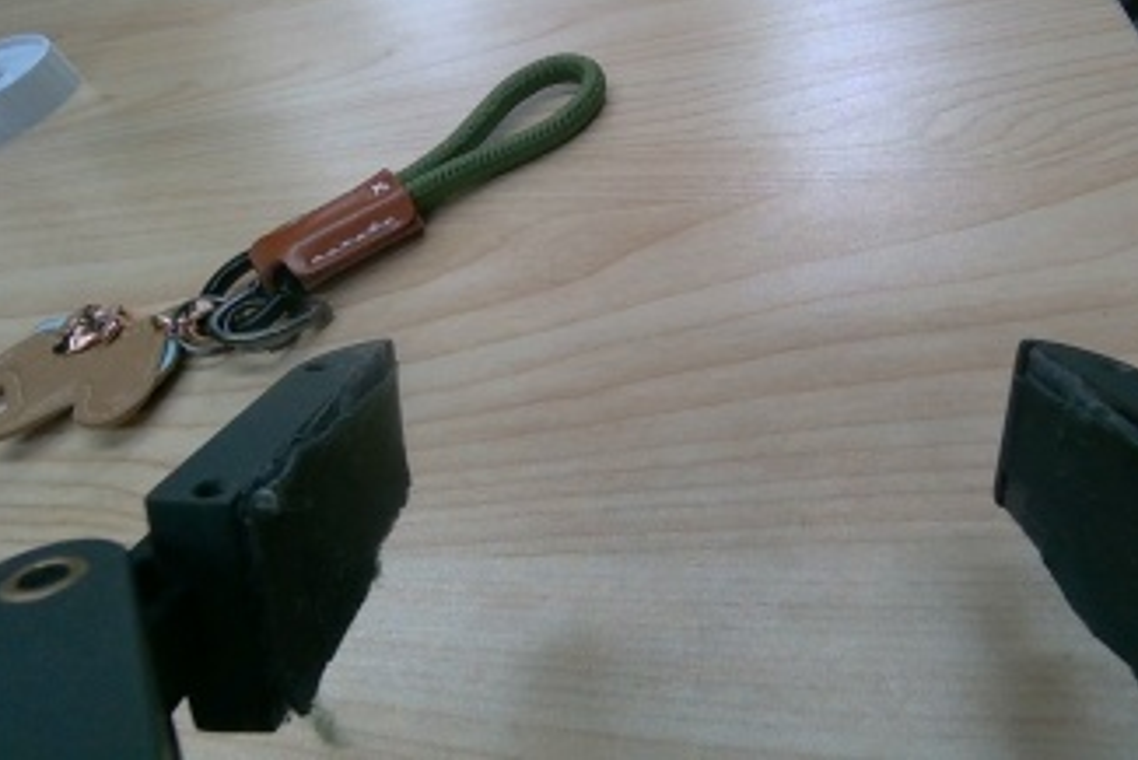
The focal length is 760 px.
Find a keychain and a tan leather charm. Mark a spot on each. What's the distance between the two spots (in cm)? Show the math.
Keychain: pixel (96, 358), depth ≈ 18.0 cm
Tan leather charm: pixel (365, 222), depth ≈ 18.1 cm
Difference across the image ≈ 7.2 cm
Depth difference = 18.1 - 18.0 = 0.1 cm
Distance = √(difference across the image² + depth difference²) = √(7.2² + 0.1²) = 7.2 cm
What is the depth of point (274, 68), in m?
0.27
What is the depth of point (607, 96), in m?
0.21
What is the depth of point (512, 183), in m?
0.20
